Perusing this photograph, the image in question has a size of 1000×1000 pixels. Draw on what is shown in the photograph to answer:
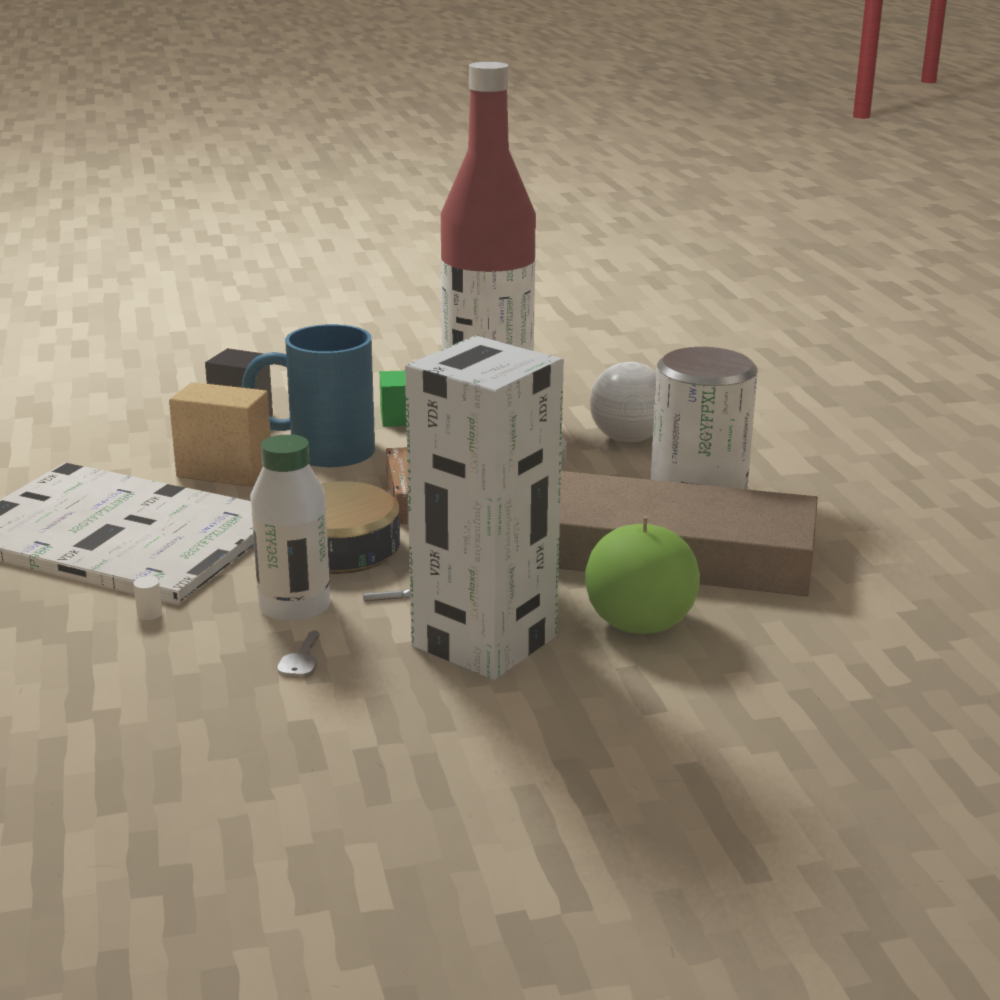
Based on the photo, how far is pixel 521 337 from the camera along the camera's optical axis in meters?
1.207

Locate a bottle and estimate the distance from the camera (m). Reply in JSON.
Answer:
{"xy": [290, 532], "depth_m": 0.952}

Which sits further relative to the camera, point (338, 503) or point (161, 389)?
point (161, 389)

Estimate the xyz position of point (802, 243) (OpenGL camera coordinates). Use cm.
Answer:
(36.1, 30.7, -179.1)

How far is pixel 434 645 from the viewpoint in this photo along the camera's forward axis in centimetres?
93.8

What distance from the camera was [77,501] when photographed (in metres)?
1.116

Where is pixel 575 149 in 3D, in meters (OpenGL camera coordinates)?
(0.113, 0.524, -2.241)

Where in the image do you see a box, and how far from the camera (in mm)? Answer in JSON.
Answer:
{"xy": [484, 502], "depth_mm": 869}

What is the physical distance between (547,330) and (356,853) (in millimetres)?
822

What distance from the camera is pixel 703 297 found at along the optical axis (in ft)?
5.251

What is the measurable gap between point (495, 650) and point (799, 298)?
0.823 metres

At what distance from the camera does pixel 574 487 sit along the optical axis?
3.555ft

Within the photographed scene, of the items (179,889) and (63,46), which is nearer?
(179,889)

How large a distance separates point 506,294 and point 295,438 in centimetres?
28.9

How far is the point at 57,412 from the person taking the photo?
1300 millimetres

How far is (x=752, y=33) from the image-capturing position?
129.42 inches

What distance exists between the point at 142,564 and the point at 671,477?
389 mm

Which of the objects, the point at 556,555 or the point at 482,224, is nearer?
the point at 556,555

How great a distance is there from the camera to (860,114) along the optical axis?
2.456 metres
